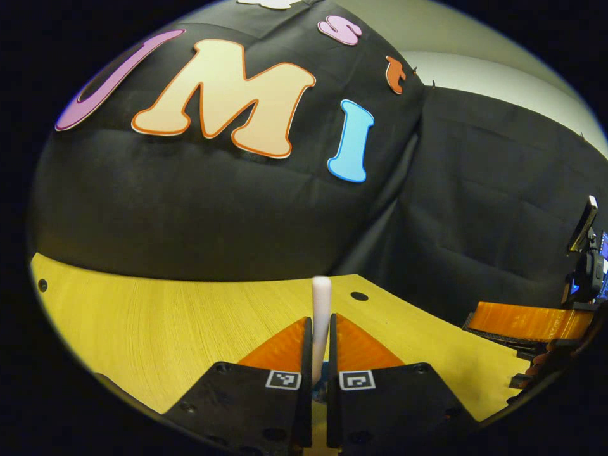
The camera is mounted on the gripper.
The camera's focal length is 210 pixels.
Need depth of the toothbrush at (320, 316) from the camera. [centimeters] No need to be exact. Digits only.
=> 12
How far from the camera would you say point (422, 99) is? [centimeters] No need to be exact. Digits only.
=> 70
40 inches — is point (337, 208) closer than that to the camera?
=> Yes
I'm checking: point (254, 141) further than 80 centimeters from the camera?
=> No
